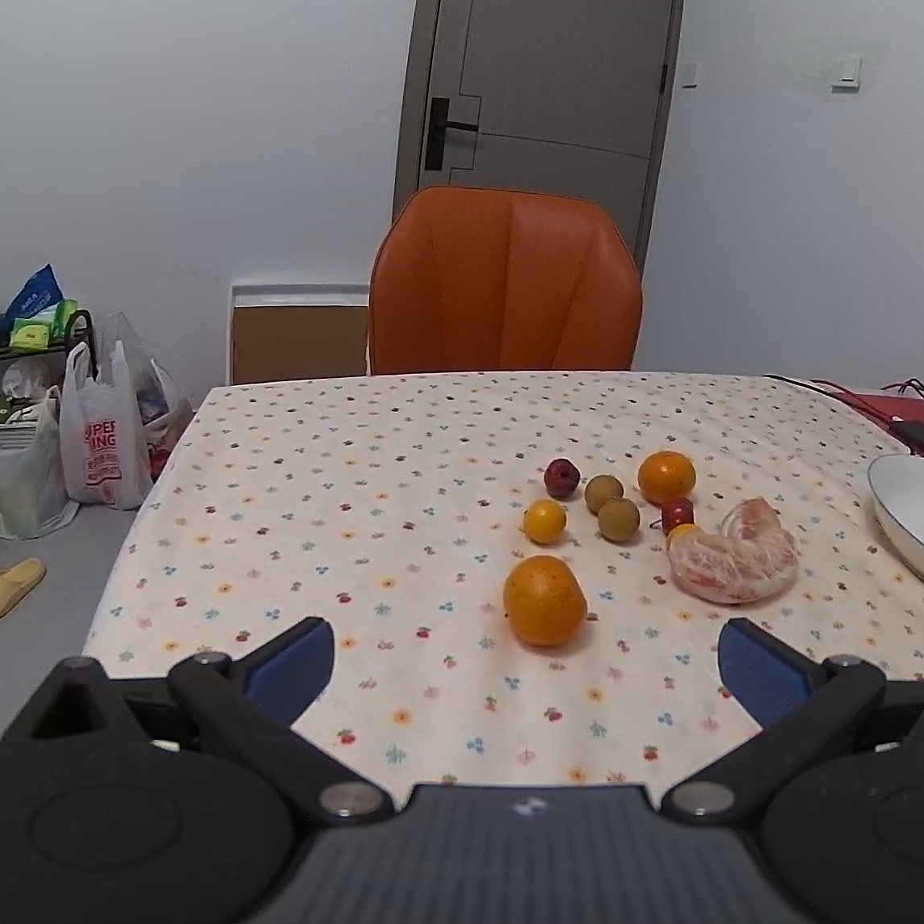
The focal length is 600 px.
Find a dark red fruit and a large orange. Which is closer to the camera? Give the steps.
Dark red fruit: at (560, 475), depth ≈ 41.0 cm
Large orange: at (542, 591), depth ≈ 27.4 cm
Comparison: 27.4 < 41.0
Answer: large orange
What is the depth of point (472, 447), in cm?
45.9
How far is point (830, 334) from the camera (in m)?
1.269
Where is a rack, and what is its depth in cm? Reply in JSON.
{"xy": [80, 321], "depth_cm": 142.5}
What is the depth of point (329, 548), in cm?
33.2
